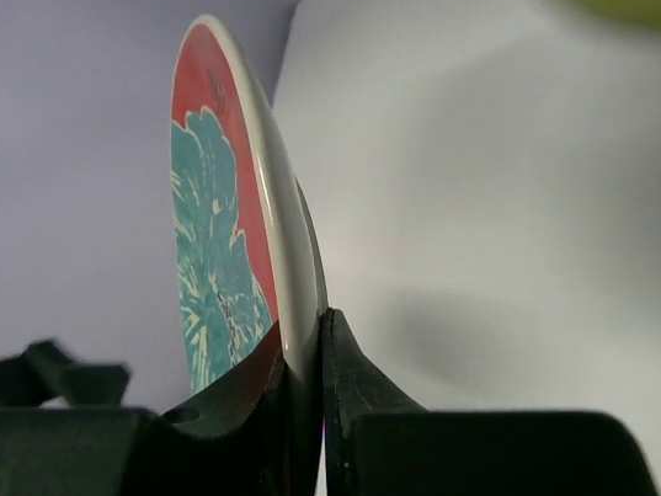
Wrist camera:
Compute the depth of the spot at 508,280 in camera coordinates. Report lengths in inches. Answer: 12.6 in
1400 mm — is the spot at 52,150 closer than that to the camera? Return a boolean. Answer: true
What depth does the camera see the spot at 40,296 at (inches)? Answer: 25.2 in
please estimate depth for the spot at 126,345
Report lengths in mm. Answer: 698 mm
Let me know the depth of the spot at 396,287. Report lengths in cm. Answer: 40.9 cm
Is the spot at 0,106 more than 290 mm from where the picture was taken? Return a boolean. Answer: true
